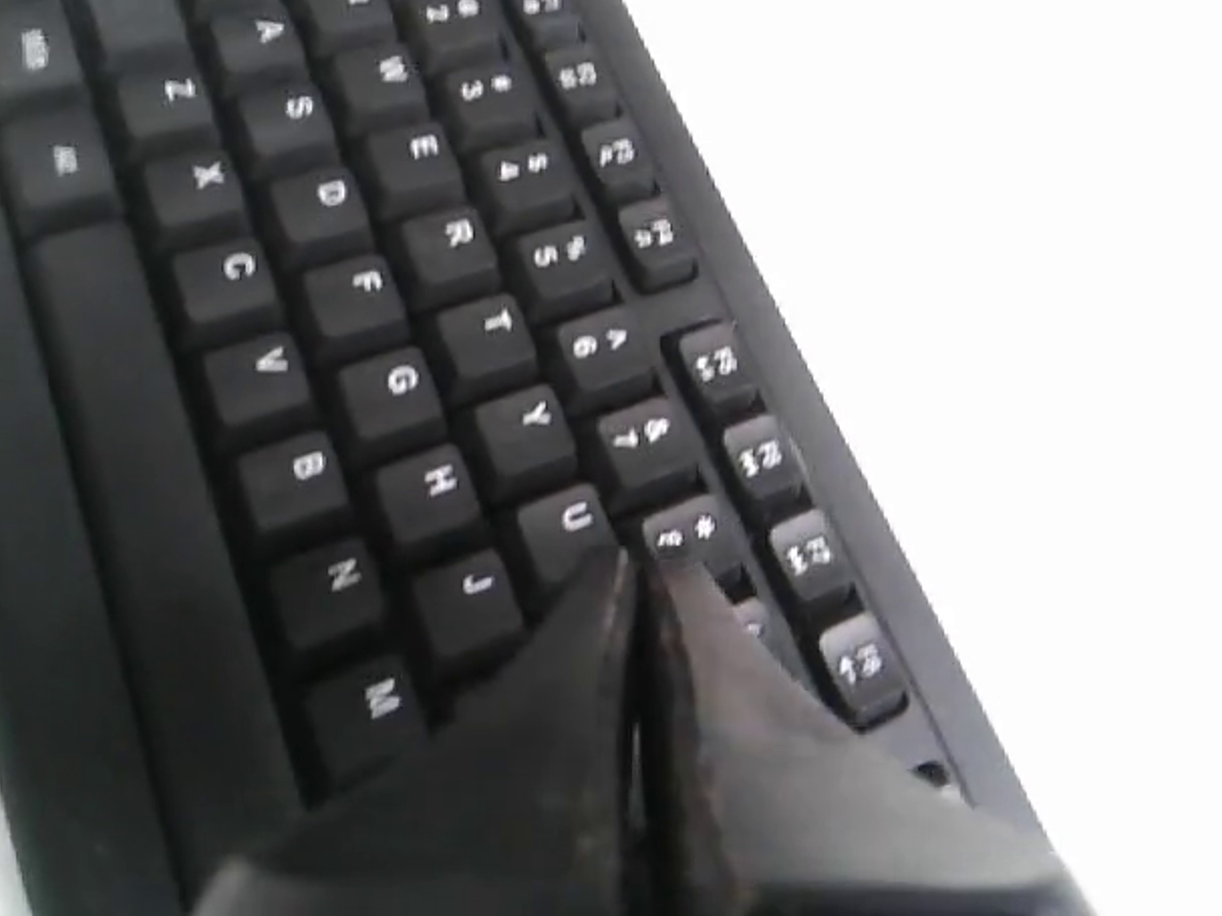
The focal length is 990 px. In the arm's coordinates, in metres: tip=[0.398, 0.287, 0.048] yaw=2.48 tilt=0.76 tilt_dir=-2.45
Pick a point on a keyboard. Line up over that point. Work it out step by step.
Keyboard: pixel (379, 311)
Spot straight below the gripper: (576, 698)
Offset right in the image ≈ -0.038 m
Offset up in the image ≈ 0.065 m
Image right, in the arm's axes = (cos(yaw), sin(yaw)) = (cos(2.48), sin(2.48)) = (-0.789, 0.614)
Image up, in the arm's axes = (-sin(yaw), cos(yaw)) = (-0.614, -0.789)
Move = offset right × image right + offset up × image up = -0.038 × (-0.789, 0.614) + 0.065 × (-0.614, -0.789) = (-0.010, -0.075) m
Goal = tip + move = (0.398, 0.287) + (-0.010, -0.075) = (0.388, 0.212) m
Distance to move = √((-0.010)² + (-0.075)²) = 0.076 m
Lined up to begin with (within 0.02 m)? 0.076 ≥ 0.02, so no
